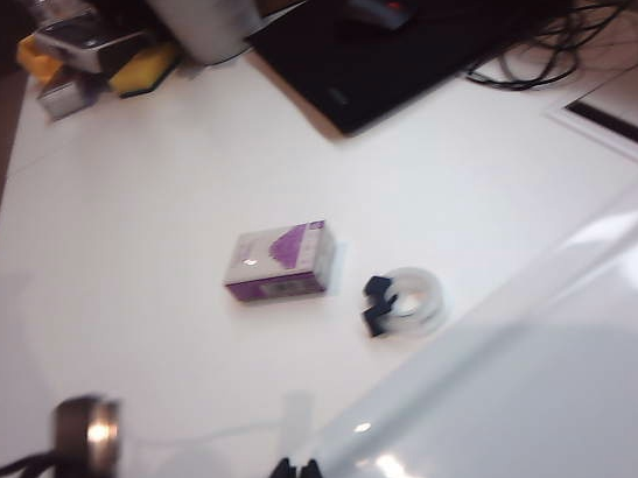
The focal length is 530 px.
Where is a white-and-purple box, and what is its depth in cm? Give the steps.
Location: (287, 260)
Edges: (228, 269), (334, 254)
Size in pixels = sqrt((334 - 228)^2 + (269 - 254)^2) = 107 px
Real size: about 8.1 cm
Distance from the camera = focal length * real size / size in pixels = 530 * 8.1 / 107 = 40.1 cm
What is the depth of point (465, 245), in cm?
37.1
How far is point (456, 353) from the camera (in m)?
0.30
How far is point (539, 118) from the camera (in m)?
0.44
